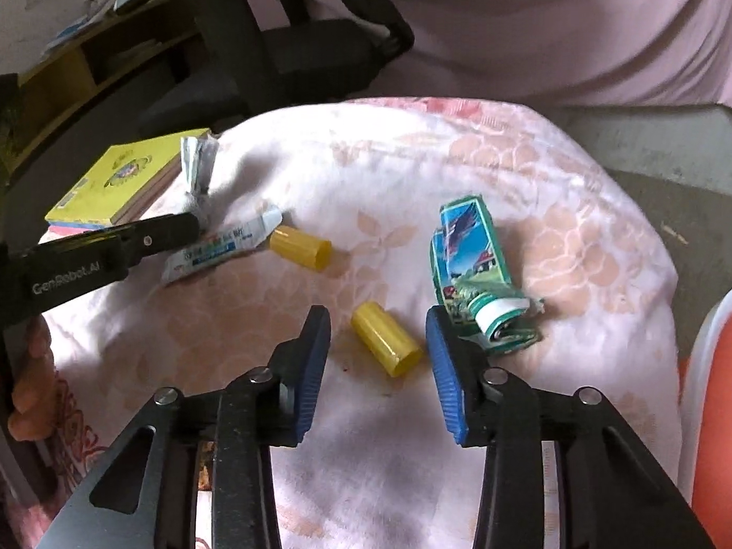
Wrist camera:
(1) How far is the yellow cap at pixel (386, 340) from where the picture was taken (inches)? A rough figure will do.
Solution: about 4 inches
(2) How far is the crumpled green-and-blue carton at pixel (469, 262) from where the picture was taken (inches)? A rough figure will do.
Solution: about 5 inches
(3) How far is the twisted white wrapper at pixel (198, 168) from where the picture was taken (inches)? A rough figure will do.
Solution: about 7 inches
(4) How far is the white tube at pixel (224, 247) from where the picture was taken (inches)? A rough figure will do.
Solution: about 6 inches
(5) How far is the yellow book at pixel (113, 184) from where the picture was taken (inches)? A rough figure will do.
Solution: about 9 inches
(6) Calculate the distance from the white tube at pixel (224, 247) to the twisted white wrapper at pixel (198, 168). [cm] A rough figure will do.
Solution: about 6 centimetres
